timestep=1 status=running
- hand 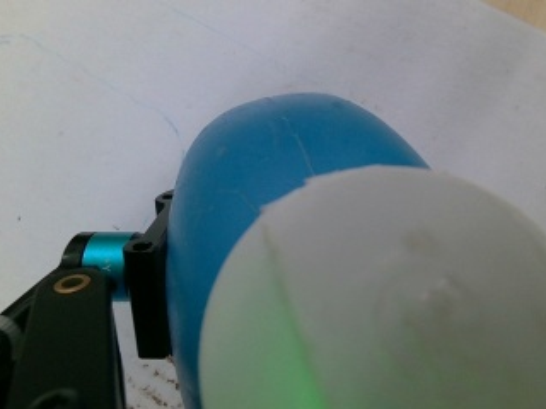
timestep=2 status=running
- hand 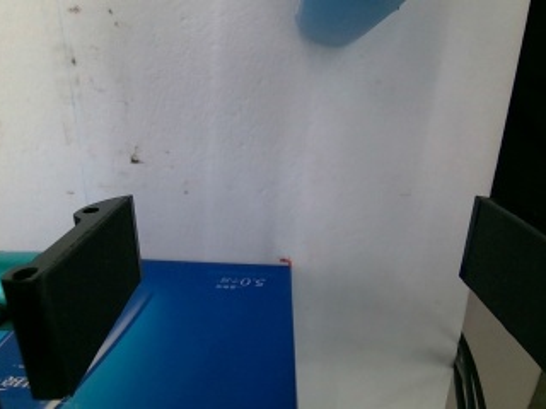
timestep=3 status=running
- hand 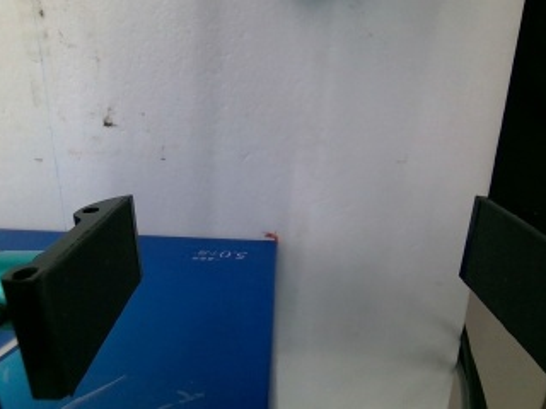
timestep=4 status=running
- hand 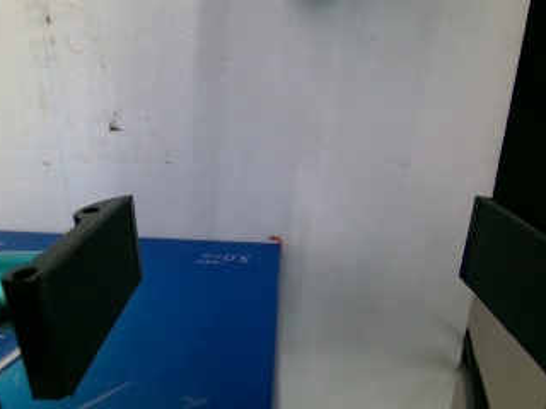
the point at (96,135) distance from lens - 9.9 inches
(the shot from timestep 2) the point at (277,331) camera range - 8.3 inches
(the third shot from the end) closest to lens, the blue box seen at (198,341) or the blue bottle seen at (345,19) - the blue box
